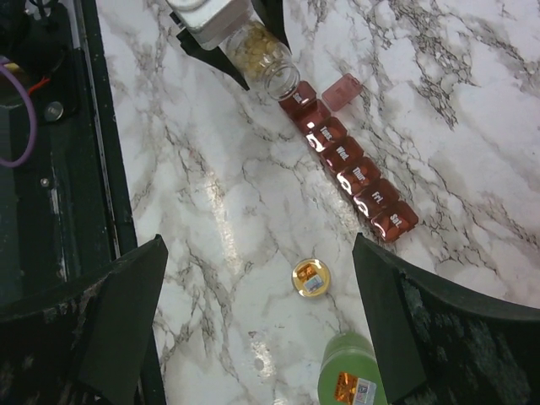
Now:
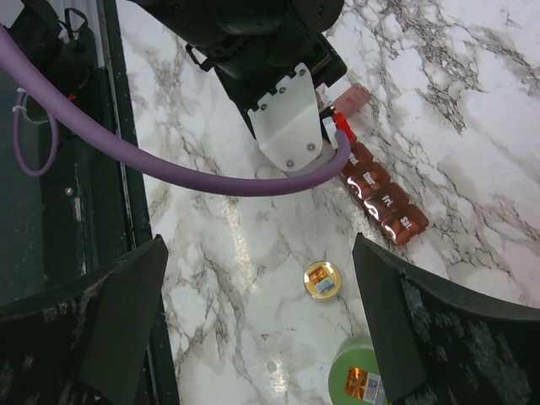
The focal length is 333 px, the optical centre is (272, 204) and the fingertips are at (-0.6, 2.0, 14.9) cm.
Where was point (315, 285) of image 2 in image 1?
[303, 283]
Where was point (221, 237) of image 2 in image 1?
[207, 232]
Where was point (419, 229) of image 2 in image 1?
[409, 226]
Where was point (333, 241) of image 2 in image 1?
[322, 238]
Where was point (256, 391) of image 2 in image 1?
[243, 389]
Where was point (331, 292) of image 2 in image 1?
[319, 290]
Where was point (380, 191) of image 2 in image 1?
[370, 187]
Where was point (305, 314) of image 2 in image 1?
[293, 311]
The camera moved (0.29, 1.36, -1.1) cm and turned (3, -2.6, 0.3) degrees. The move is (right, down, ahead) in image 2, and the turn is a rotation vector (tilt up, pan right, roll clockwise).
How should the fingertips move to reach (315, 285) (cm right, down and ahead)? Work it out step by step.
In image 1: (303, 283)
Lens distortion: small
Without the rotation = (303, 283) rotated by (-3, 2.6, -0.3) degrees = (319, 302)
Shift in y = 302 - 285 = 17 px
Pixels from centre = 302 - 204 = 98 px
Depth = (focal length * move down - pixels from centre * move ahead) / shift = (333 * 1.36 - 98 * (-1.1)) / 17 = (452.88 - (-107.8)) / 17 = 560.68 / 17 = 33.0 cm
Right of the camera = (x - centre x) * depth / focal length = (315 - 272) * 33.0 / 333 = 4.3 cm
Down from the camera = (y - centre y) * depth / focal length = (285 - 204) * 33.0 / 333 = 8.0 cm
Offset = (right, down, depth) - fingertips = (4.3, 8.0, 33.0) - (-0.6, 2.0, 14.9) = (4.9, 6.0, 18.1) cm
Would closing now pinch that exact spot? no
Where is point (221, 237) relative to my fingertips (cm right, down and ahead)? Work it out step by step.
In image 1: (207, 232)
Lens distortion: small
Without the rotation = (207, 232) rotated by (-3, 2.6, -0.3) degrees = (222, 250)
Shift in y = 250 - 237 = 13 px
Pixels from centre = 250 - 204 = 46 px
Depth = (focal length * move down - pixels from centre * move ahead) / shift = (333 * 1.36 - 46 * (-1.1)) / 13 = (452.88 - (-50.6)) / 13 = 503.48 / 13 = 38.7 cm
Right of the camera = (x - centre x) * depth / focal length = (221 - 272) * 38.7 / 333 = -5.9 cm
Down from the camera = (y - centre y) * depth / focal length = (237 - 204) * 38.7 / 333 = 3.8 cm
Offset = (right, down, depth) - fingertips = (-5.9, 3.8, 38.7) - (-0.6, 2.0, 14.9) = (-5.3, 1.8, 23.8) cm
Would closing now pinch that exact spot? no
